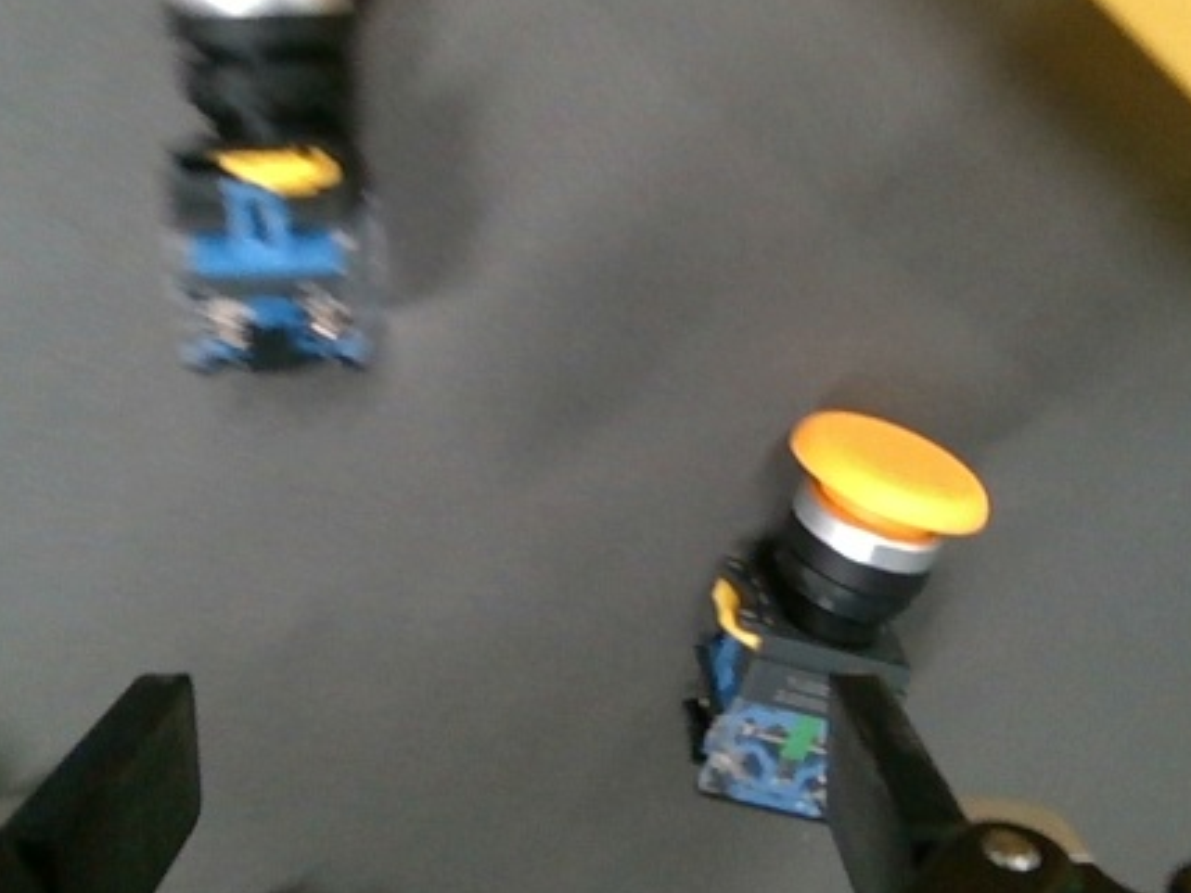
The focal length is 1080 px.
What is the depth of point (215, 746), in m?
0.240
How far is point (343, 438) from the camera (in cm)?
22.1
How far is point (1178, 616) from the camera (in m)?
0.243
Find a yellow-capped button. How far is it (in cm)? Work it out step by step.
Position in the image: (897, 482)
Edges: (792, 437), (986, 521)
Span in the image = √((986 - 792)² + (521 - 437)²) = 211 px
Real span ≈ 3.8 cm
Depth = focal length · real span / span in the image = 1080 · 3.8 / 211 = 19.5 cm
